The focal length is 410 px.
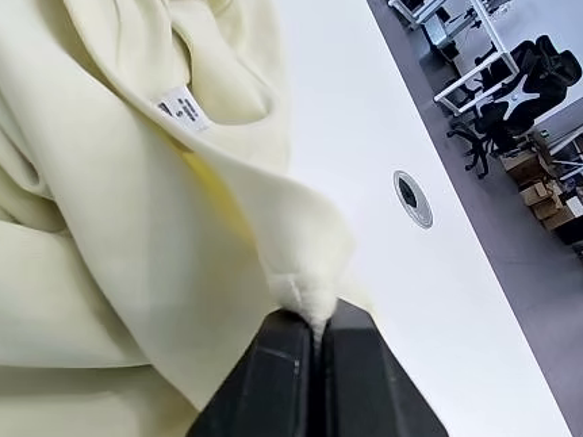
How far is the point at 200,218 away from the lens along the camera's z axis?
0.366 ft

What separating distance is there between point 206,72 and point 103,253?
10.7cm

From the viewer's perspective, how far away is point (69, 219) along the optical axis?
0.348 ft

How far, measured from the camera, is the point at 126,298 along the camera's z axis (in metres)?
0.10

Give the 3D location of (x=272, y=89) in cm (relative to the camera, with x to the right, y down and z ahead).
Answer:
(-0.9, -6.3, 21.8)

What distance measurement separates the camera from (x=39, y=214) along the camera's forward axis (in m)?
0.12

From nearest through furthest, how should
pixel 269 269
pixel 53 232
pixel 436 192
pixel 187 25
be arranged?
pixel 269 269, pixel 53 232, pixel 187 25, pixel 436 192

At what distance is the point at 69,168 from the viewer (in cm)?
10.8

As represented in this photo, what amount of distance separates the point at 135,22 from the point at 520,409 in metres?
0.38

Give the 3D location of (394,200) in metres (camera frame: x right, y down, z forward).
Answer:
(0.085, -0.014, 0.338)

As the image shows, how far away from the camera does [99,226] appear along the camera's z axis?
0.11m

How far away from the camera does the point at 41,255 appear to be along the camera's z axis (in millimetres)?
107

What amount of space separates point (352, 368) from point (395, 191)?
11.78 inches

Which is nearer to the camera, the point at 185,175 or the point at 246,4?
the point at 185,175

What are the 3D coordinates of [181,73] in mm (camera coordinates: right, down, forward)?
(-42, -55, 175)

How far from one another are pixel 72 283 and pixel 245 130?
101 mm

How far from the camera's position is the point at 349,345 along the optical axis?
6.9cm

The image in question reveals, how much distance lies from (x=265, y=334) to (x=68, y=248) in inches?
2.64

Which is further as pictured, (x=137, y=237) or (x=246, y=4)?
(x=246, y=4)

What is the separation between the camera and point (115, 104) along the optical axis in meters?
0.12

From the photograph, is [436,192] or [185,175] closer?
[185,175]

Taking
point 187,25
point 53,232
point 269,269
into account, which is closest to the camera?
point 269,269

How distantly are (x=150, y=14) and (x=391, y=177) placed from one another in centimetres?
23.5
